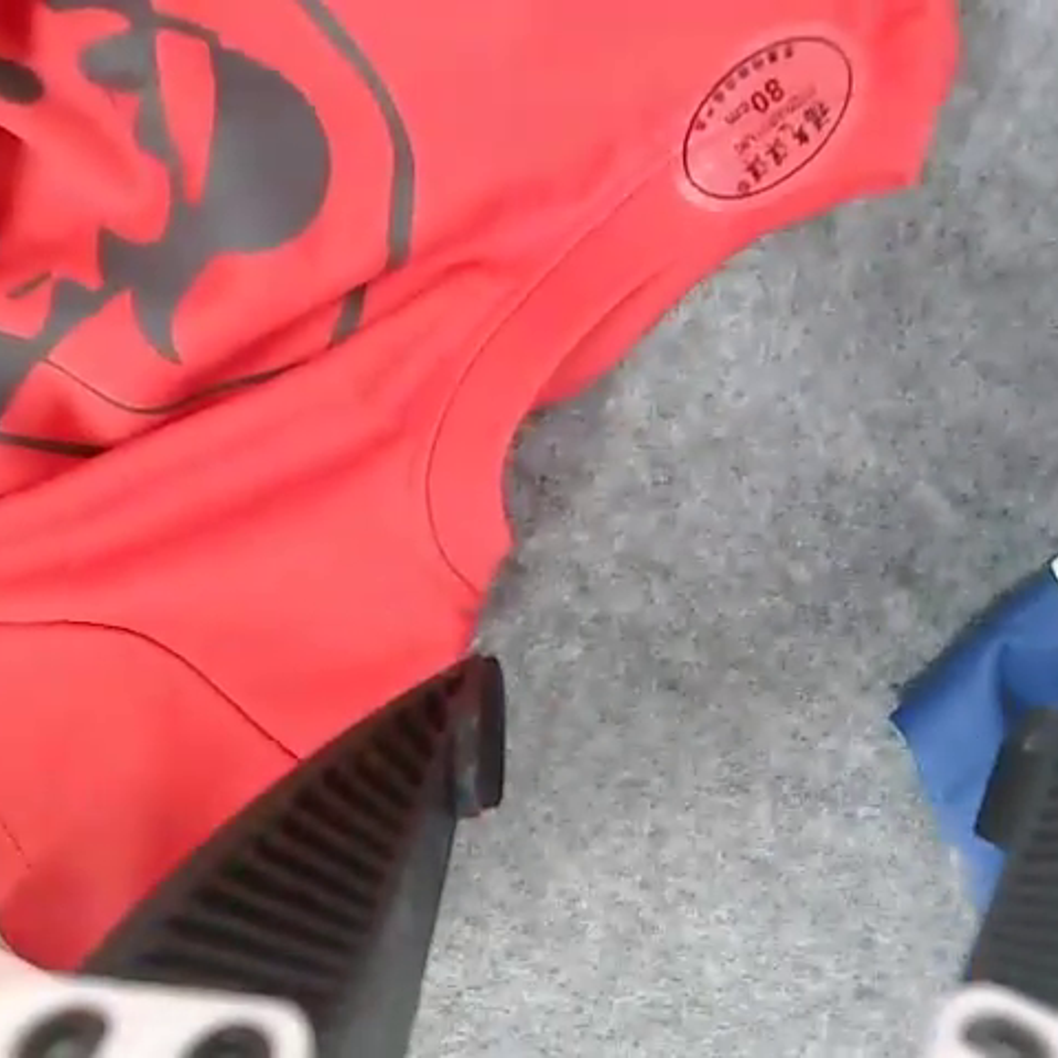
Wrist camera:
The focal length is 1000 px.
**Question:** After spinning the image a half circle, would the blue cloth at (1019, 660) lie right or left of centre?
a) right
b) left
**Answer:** b

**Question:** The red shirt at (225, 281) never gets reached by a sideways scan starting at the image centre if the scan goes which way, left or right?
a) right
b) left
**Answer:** a

